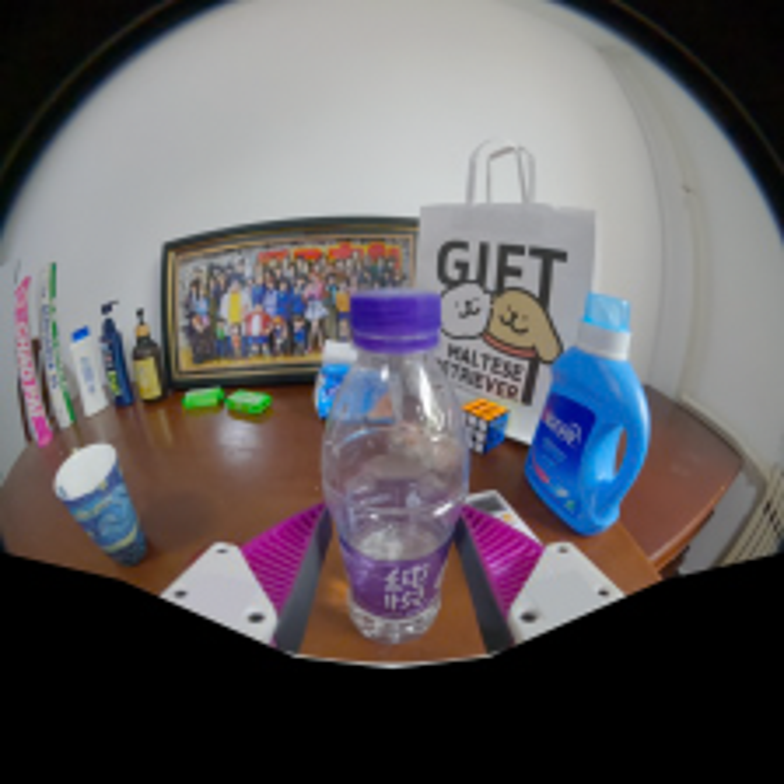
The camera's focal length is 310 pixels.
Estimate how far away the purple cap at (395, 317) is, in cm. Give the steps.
Physical span ≈ 1.8 cm
Opposite edges: (395, 292), (395, 351)
Apparent span = 351 - 292 = 59 px
Distance from the camera = focal length · physical span / apparent span = 310 · 1.8 / 59 = 9.5 cm
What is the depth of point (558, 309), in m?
0.335
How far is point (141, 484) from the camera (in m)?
0.287
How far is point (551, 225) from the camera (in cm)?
30.4
